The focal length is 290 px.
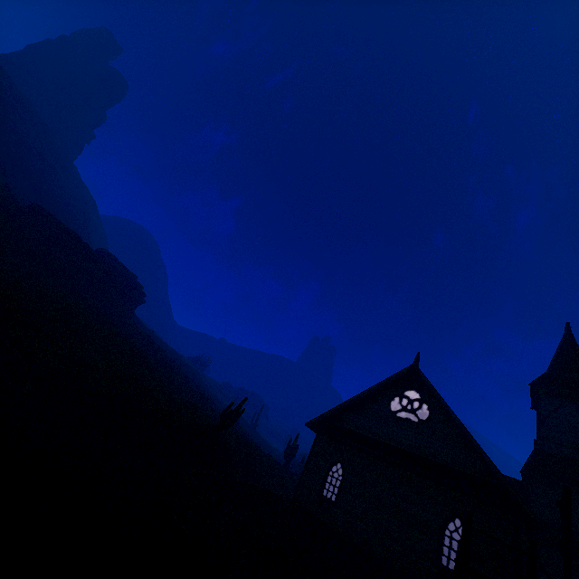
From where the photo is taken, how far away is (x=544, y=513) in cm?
1541

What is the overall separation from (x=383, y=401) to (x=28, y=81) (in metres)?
79.2

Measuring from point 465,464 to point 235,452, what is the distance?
529 inches

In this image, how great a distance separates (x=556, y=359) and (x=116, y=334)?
3321 cm

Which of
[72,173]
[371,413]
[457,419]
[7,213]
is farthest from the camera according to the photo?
[72,173]

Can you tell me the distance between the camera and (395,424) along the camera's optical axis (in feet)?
53.6

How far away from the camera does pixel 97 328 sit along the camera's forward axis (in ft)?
66.9

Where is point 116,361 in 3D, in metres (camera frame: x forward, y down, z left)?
(17.59, 4.37, 10.53)

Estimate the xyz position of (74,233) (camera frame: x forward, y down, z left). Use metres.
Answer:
(32.28, -6.20, 23.96)

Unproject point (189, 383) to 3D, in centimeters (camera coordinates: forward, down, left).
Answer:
(3906, 1263, 1349)

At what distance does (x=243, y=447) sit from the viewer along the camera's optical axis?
22609mm

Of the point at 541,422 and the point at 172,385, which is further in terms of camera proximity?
the point at 172,385

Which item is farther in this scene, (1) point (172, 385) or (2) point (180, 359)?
(2) point (180, 359)

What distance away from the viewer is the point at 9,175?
38.0 meters

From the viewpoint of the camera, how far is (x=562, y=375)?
1928 centimetres

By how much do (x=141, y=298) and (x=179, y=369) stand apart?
1202cm

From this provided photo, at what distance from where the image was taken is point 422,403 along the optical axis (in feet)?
53.3

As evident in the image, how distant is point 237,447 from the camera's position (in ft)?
69.7

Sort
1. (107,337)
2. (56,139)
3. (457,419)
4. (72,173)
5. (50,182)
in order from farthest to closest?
1. (72,173)
2. (56,139)
3. (50,182)
4. (107,337)
5. (457,419)

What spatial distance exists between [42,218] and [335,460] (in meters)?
37.0

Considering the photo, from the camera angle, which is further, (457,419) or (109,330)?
(109,330)

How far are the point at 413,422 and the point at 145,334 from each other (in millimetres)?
34033

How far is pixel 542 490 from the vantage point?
628 inches
